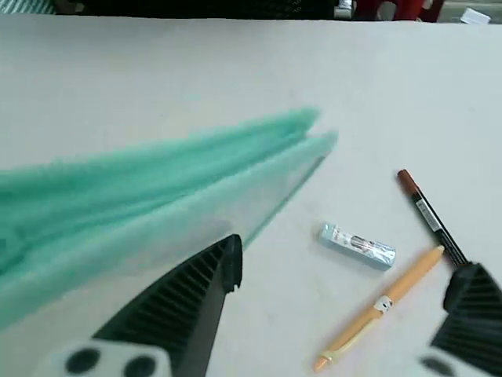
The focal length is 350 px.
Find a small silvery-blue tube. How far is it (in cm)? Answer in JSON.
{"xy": [372, 253], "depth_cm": 26.5}
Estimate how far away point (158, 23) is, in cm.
40.7
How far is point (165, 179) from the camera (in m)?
0.305
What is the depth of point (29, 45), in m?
0.386
